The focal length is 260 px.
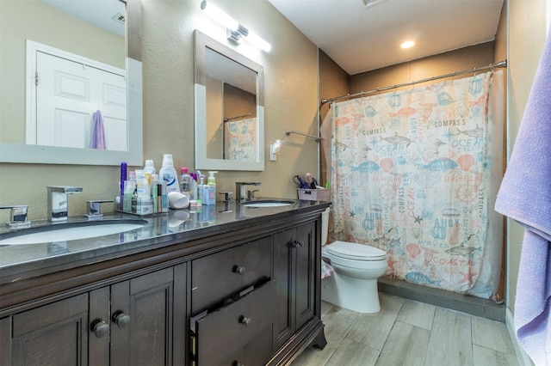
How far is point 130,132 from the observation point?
1105 millimetres

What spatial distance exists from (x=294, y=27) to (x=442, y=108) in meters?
1.38

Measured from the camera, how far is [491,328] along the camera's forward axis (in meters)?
1.67

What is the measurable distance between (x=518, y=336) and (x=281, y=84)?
6.23 feet

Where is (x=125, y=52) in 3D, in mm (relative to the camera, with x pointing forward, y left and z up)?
(1093, 642, 557)

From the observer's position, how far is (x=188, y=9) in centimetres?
134

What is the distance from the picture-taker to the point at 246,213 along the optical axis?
1074 millimetres

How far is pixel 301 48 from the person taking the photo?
2.27 metres

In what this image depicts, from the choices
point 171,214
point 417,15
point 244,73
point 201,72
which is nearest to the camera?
point 171,214

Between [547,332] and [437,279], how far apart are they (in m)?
1.64

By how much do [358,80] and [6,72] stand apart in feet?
10.1

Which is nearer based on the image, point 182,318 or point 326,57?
point 182,318

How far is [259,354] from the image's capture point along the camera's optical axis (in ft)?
3.44

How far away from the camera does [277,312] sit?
1158mm

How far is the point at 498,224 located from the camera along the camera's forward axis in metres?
1.84

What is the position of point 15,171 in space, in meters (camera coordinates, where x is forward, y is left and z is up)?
(0.84, 0.85, 0.04)

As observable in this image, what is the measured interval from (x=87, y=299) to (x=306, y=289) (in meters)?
1.07

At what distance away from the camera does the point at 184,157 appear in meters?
1.34

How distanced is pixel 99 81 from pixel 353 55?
2.41m

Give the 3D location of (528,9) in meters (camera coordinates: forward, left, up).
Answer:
(1.28, -1.27, 0.87)

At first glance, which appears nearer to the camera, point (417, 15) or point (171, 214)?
point (171, 214)

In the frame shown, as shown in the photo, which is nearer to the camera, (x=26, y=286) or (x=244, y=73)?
(x=26, y=286)

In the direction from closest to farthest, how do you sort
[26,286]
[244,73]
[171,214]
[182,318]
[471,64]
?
1. [26,286]
2. [182,318]
3. [171,214]
4. [244,73]
5. [471,64]
